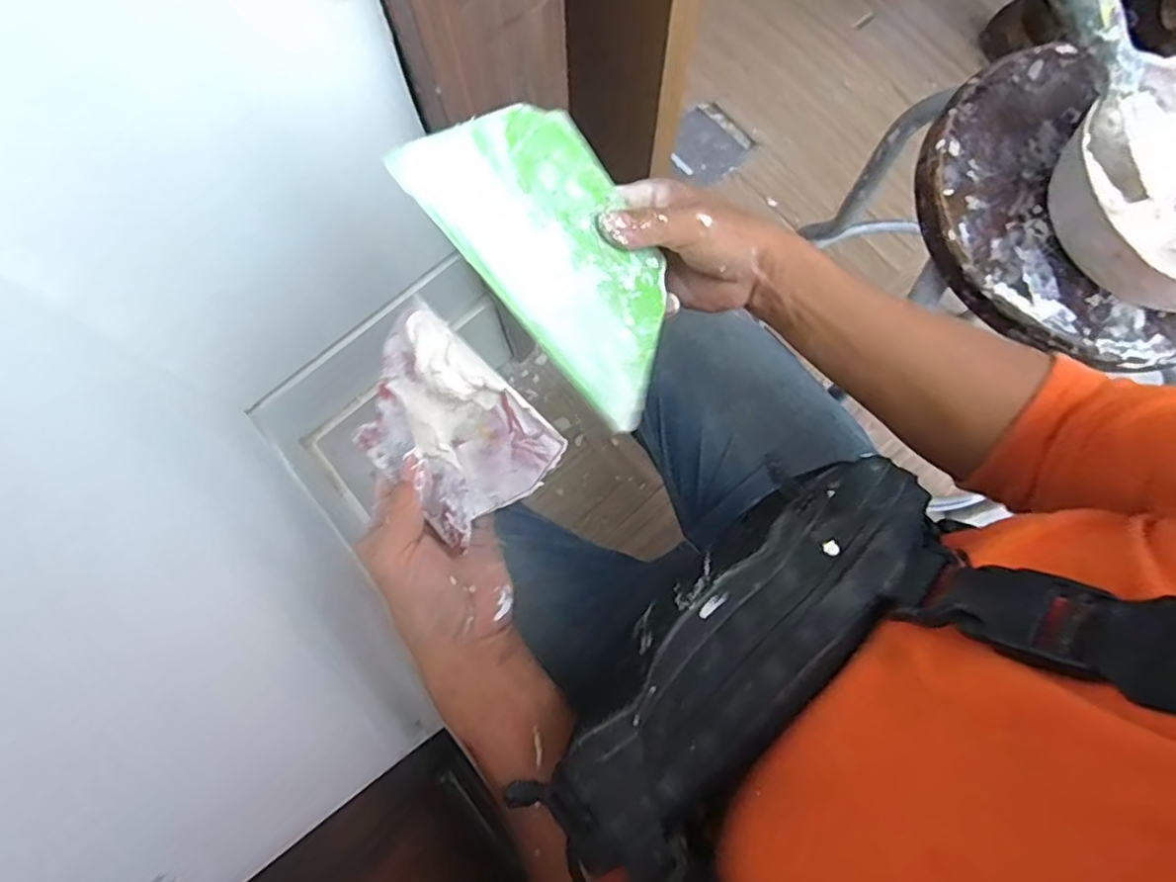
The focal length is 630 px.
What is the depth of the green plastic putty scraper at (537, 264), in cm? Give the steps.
Endpoints: (394, 148), (636, 428)
Actual span ≈ 20.3 cm
Span in the image = √((636 − 394)² + (428 − 148)²) = 370 px
Distance = focal length × actual span ÷ span in the image = 630 × 20.3 ÷ 370 = 34.6 cm
